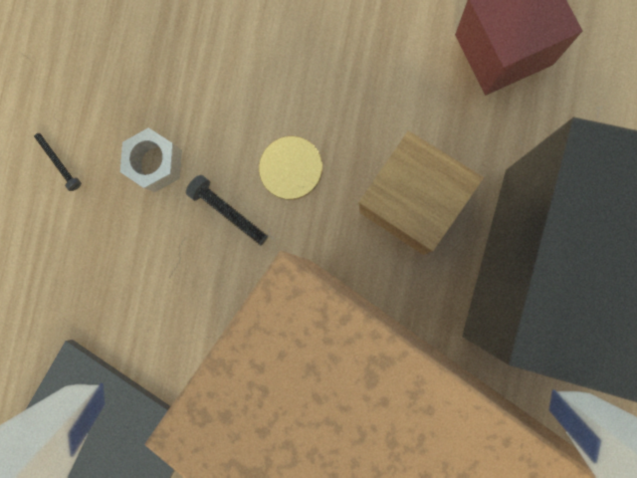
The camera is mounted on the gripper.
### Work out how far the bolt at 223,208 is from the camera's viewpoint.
7 inches

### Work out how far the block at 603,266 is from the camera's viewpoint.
5 inches

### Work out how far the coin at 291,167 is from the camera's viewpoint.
7 inches

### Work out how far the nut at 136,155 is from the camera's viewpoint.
7 inches

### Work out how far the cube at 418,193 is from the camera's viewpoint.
6 inches

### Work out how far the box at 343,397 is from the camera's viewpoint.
4 inches

